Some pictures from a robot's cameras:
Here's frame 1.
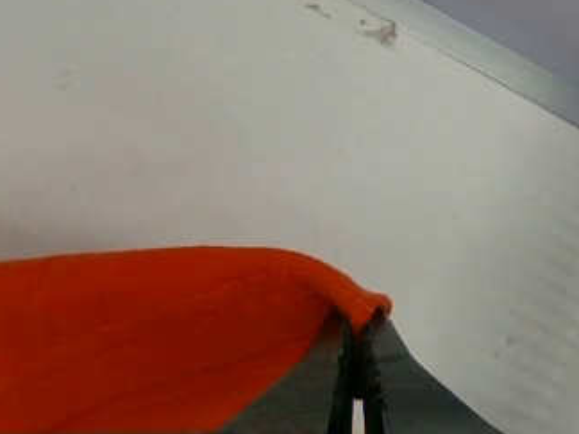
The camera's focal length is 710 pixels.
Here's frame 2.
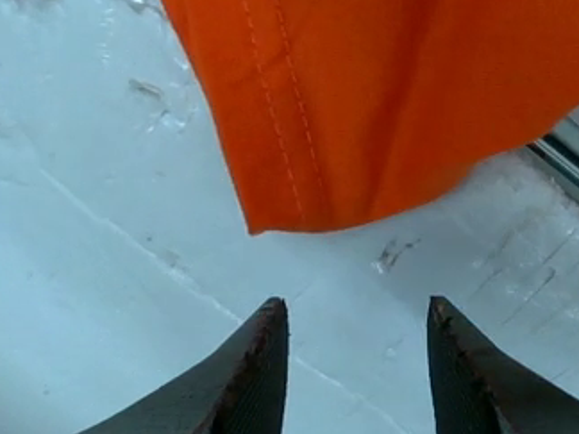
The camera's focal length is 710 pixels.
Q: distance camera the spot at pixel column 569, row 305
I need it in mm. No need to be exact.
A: 162 millimeters
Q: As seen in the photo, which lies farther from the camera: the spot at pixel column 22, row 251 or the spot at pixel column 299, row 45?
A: the spot at pixel column 22, row 251
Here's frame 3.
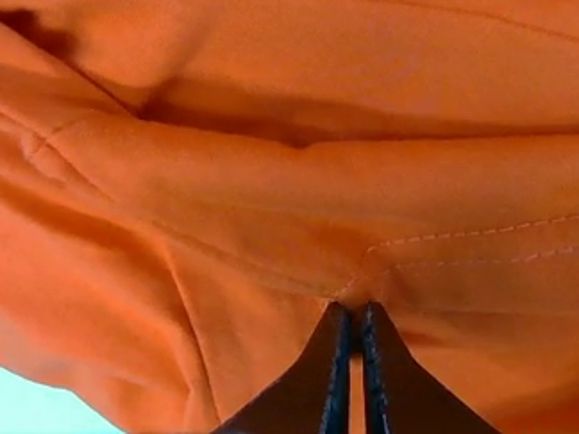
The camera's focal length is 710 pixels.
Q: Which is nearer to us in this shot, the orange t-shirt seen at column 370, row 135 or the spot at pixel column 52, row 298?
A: the orange t-shirt seen at column 370, row 135
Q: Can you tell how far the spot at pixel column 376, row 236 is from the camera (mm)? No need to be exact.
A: 141 millimeters
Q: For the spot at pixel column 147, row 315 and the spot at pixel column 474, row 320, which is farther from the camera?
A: the spot at pixel column 147, row 315
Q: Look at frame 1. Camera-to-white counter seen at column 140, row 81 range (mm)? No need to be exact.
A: 310 millimeters
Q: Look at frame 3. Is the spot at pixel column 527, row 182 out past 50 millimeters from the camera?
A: yes
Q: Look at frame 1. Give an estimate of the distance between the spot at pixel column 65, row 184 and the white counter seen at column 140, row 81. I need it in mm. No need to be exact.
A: 54 millimeters
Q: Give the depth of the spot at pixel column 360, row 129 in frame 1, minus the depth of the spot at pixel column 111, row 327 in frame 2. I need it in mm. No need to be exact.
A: 100 millimeters
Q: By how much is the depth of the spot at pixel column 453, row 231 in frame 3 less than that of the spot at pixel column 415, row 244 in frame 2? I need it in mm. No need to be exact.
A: 33 millimeters
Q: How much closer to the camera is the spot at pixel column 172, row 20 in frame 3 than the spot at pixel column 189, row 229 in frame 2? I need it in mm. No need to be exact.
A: 63 millimeters
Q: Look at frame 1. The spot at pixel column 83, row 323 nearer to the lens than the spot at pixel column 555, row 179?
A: yes
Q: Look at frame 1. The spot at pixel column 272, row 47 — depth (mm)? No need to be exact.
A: 323 millimeters
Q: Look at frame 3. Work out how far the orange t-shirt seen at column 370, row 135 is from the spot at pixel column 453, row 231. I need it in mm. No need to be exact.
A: 25 millimeters
